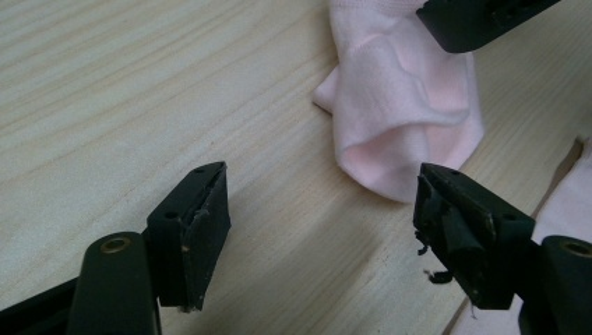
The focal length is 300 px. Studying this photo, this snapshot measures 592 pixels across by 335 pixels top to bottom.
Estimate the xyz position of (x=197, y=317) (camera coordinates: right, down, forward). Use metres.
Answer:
(-0.032, 0.049, 0.098)

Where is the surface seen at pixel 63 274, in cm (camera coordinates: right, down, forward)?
(-7.4, 3.4, 9.5)

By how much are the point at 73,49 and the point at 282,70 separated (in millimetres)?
85

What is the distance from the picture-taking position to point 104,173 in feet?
0.352

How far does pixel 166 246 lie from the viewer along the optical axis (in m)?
0.065

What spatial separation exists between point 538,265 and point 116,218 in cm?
11.8

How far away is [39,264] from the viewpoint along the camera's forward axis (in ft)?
0.312

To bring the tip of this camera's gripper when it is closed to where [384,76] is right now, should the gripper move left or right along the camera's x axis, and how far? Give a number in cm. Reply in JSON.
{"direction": "right", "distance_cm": 2.1}

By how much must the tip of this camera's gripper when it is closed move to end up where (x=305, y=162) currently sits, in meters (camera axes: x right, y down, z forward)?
(-0.006, -0.010, 0.009)

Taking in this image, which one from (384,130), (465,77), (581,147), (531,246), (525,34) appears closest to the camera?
(531,246)

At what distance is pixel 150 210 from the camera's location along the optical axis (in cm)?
10.6

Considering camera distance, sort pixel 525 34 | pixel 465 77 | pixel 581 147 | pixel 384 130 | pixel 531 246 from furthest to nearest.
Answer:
pixel 525 34 > pixel 581 147 > pixel 465 77 > pixel 384 130 > pixel 531 246

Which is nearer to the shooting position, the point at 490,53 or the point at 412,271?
the point at 412,271

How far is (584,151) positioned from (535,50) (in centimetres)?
6.2

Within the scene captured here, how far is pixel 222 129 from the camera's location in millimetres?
121

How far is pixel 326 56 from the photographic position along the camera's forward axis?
0.142 m

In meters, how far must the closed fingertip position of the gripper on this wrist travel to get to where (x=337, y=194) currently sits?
0.010

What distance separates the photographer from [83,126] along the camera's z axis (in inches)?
4.40

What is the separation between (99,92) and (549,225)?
0.643ft

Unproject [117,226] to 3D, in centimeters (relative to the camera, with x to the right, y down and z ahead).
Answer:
(-6.1, 2.0, 10.3)

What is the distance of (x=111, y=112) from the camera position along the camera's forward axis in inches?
4.54

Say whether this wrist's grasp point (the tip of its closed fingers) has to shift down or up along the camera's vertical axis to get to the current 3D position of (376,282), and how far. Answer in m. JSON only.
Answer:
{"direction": "down", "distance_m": 0.035}

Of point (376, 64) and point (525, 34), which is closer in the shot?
point (376, 64)

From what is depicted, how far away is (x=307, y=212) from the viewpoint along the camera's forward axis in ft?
0.380

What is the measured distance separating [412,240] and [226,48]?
0.372ft

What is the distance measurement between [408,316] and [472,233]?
56 millimetres
